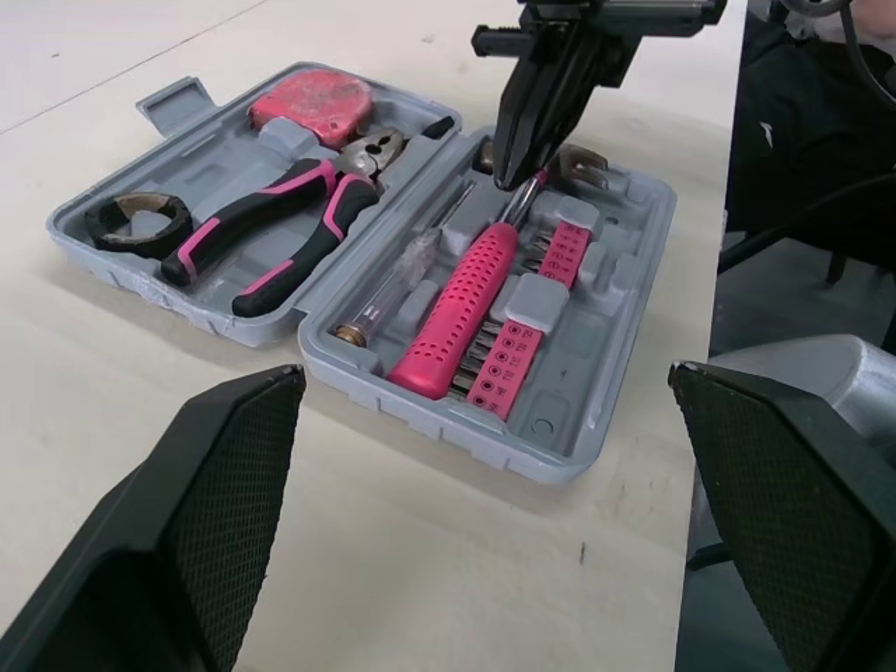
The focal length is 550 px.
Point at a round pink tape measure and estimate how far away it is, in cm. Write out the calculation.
Position in the image: (308, 102)
Endpoints: (268, 91), (365, 117)
Size in pixels = sqrt((365 - 268)^2 + (117 - 91)^2) = 100 px
Physical size: about 5.9 cm
Distance from the camera = focal length * physical size / size in pixels = 550 * 5.9 / 100 = 32.5 cm
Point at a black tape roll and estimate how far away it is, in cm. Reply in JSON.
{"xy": [135, 224], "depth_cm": 24.7}
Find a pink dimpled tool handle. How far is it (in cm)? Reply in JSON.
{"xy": [457, 308], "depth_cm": 22.7}
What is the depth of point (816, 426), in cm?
6.9
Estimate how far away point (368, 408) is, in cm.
21.0
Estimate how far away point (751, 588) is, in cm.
7.8
